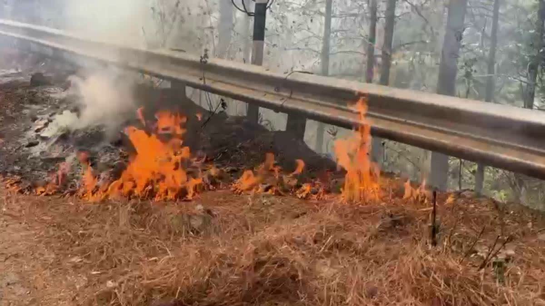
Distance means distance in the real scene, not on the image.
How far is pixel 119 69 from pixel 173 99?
1245mm

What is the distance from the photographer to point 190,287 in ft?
8.50

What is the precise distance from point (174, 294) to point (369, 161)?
7.03ft

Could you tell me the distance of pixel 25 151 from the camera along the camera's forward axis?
5.17 metres

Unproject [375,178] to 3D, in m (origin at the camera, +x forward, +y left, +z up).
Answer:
(4.23, -0.78, -0.20)

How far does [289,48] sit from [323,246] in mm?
16247

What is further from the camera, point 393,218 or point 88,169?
point 88,169

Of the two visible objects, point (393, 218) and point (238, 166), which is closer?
point (393, 218)

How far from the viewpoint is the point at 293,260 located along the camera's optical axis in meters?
2.82

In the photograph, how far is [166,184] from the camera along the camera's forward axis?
418 centimetres

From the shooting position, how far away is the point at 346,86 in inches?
175

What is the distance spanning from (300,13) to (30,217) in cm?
1644

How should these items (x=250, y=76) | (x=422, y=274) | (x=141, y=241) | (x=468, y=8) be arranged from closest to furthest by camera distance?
1. (x=422, y=274)
2. (x=141, y=241)
3. (x=250, y=76)
4. (x=468, y=8)

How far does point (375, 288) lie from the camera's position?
260cm

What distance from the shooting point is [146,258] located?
10.2ft

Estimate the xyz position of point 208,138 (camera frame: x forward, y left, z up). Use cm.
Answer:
(528, 61, 13)

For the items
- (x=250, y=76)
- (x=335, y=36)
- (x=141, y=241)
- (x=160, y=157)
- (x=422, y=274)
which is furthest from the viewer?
(x=335, y=36)

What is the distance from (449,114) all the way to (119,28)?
6827mm

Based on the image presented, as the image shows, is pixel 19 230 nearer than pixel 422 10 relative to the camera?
Yes

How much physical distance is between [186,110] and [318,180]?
1945 mm

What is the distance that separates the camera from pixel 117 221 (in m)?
3.60

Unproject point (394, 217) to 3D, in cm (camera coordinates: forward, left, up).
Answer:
(342, -75, -40)

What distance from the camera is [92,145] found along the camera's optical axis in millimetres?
5055
